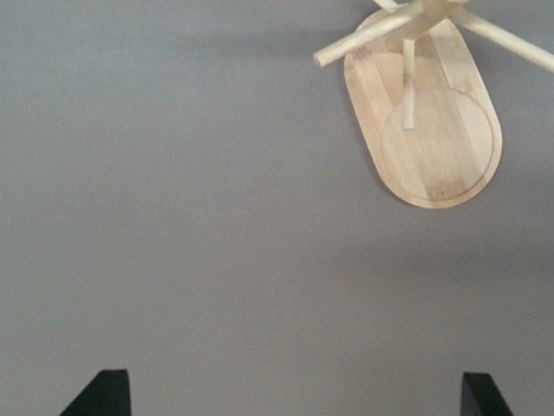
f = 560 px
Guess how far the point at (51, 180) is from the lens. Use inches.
Approximately 24.8 in
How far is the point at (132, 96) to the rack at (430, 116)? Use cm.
Approximately 31.3 cm
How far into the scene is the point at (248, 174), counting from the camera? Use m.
Approximately 0.611 m
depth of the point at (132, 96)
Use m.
Approximately 0.606 m
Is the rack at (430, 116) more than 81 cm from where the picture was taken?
No
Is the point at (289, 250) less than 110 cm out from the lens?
Yes
